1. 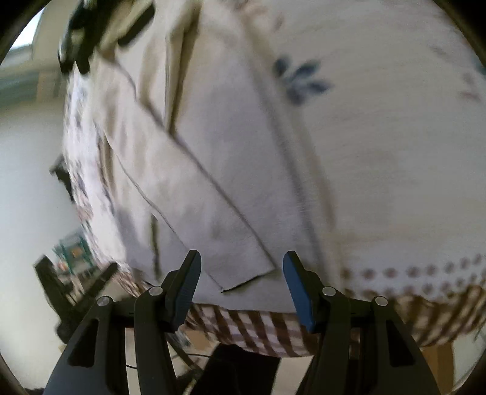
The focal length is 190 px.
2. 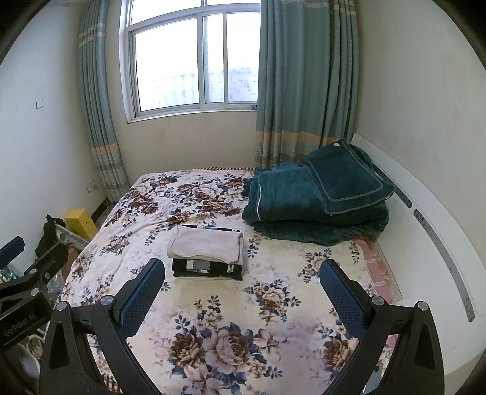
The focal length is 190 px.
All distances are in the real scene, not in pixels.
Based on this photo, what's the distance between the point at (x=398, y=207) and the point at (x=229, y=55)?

186.1 cm.

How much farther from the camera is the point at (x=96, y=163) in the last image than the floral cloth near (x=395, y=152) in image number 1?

162.0 cm.

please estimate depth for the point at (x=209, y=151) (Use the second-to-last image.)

15.2 cm.

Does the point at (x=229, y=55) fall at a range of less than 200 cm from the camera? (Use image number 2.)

Yes.

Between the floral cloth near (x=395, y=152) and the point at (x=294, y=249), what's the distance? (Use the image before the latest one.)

9.9 cm.

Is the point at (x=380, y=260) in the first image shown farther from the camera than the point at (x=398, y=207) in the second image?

No.

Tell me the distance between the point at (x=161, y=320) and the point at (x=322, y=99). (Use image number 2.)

187.3 cm.

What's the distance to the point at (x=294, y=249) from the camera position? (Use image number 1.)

13.2 cm.

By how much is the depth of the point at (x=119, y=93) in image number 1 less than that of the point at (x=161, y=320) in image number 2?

39.8 cm.

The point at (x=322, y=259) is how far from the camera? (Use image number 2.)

89.1 cm.

